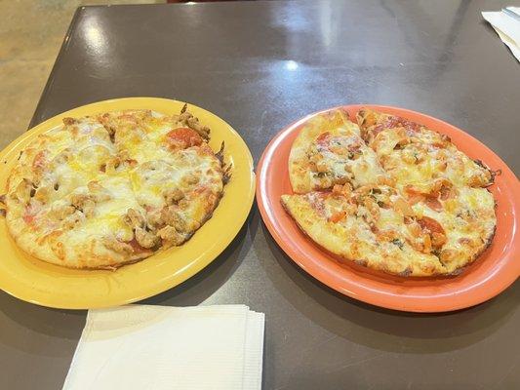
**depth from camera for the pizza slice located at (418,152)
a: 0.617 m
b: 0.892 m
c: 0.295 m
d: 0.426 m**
a

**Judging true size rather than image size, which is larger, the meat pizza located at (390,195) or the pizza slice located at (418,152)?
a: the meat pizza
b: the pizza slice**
a

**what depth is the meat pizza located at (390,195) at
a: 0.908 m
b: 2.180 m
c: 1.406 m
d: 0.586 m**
d

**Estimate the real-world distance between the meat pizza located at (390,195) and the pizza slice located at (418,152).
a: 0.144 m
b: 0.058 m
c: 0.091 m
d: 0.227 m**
b

